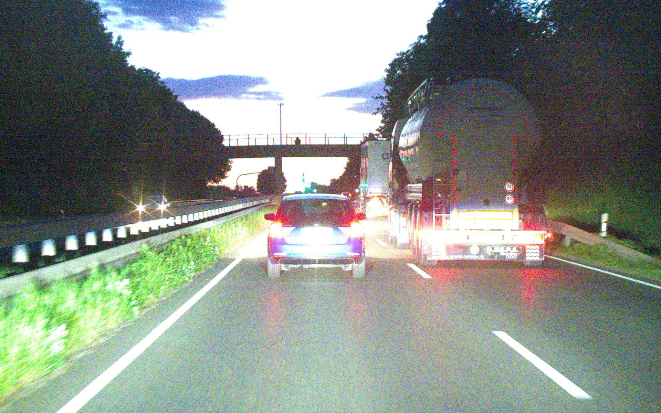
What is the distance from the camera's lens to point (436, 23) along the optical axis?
222 feet

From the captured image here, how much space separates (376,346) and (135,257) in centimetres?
640

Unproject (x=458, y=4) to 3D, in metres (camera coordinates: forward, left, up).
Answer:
(67.10, -7.40, 11.19)

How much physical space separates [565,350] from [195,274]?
357 inches

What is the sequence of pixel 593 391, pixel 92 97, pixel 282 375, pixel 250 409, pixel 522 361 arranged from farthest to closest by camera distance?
pixel 92 97 → pixel 522 361 → pixel 282 375 → pixel 593 391 → pixel 250 409

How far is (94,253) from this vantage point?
53.7 ft

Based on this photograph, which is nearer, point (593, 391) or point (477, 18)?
point (593, 391)

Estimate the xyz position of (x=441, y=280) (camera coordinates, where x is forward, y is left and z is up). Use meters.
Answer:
(19.93, -1.92, -1.31)

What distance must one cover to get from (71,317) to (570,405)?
4.78 m

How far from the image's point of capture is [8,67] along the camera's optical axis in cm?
5880

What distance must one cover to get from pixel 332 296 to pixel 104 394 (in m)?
8.16

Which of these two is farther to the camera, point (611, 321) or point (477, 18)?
point (477, 18)

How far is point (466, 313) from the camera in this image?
14.6 m

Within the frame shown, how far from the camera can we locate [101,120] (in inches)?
2755

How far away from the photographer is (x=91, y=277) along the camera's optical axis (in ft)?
45.1

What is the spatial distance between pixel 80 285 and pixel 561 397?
5.20 m

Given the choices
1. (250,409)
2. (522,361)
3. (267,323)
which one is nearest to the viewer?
(250,409)

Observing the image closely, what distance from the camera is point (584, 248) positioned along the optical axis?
28766 millimetres

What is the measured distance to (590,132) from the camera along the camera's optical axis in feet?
251

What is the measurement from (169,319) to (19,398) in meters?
5.31

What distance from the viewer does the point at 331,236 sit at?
18722mm

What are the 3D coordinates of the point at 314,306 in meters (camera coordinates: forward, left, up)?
(15.33, 0.18, -1.35)

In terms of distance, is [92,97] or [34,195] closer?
[92,97]
